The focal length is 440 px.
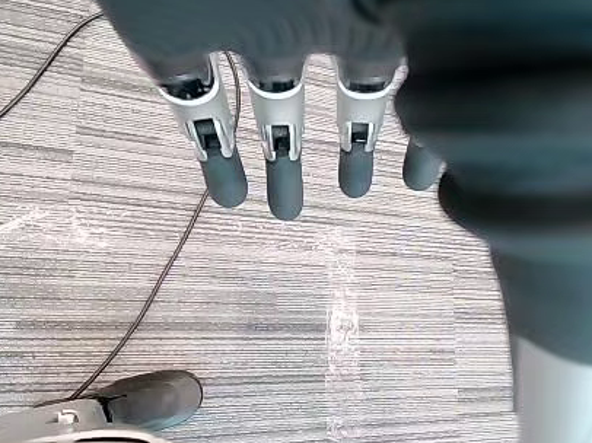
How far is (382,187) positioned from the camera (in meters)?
0.673

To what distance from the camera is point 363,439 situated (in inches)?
22.69

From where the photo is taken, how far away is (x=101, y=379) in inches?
20.48

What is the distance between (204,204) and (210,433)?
296 millimetres

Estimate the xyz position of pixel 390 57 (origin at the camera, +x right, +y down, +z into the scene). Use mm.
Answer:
(18, -30, 83)

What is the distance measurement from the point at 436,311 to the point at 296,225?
25.2 cm

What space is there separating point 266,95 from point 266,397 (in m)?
0.490

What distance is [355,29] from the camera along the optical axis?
7.3 cm

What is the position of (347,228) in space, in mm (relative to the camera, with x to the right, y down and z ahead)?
(78, 9, 642)

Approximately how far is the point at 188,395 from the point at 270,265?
0.640ft

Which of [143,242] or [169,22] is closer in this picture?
[169,22]

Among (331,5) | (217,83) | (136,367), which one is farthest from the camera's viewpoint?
(136,367)

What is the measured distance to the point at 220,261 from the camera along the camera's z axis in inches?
23.04

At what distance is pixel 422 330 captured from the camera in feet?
2.088

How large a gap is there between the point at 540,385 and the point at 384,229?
23.62 inches

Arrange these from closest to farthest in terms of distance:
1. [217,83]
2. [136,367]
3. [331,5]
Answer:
[331,5] → [217,83] → [136,367]

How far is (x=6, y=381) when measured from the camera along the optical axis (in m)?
0.498

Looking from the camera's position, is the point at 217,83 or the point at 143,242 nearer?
the point at 217,83

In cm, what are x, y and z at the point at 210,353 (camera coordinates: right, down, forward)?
(-10.9, 16.9, 55.4)

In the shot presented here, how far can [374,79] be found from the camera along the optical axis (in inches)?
4.81

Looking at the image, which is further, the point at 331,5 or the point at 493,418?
the point at 493,418

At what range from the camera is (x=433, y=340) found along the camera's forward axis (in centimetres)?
63.7

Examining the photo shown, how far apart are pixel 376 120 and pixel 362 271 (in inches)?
19.75
